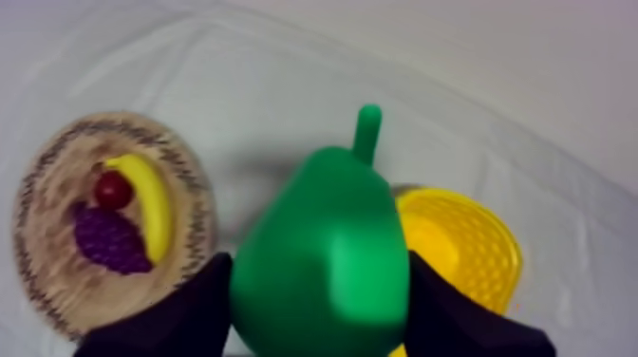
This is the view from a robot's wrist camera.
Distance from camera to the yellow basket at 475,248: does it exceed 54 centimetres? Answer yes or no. no
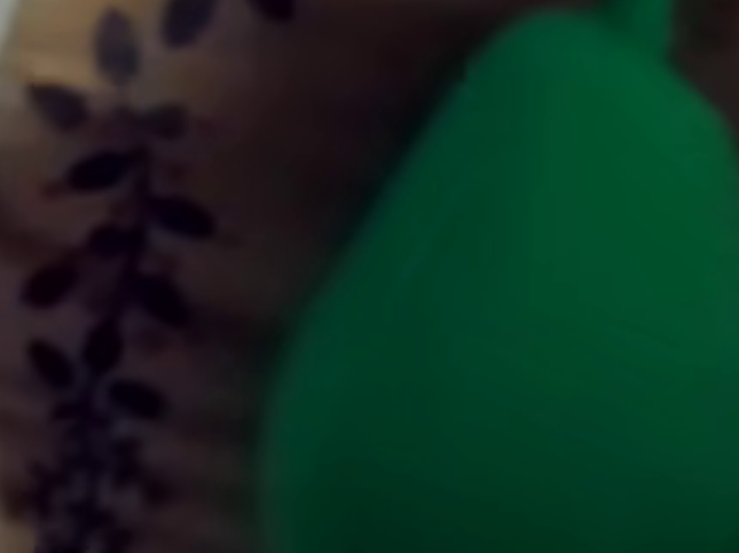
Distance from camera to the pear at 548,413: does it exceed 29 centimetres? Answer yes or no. no
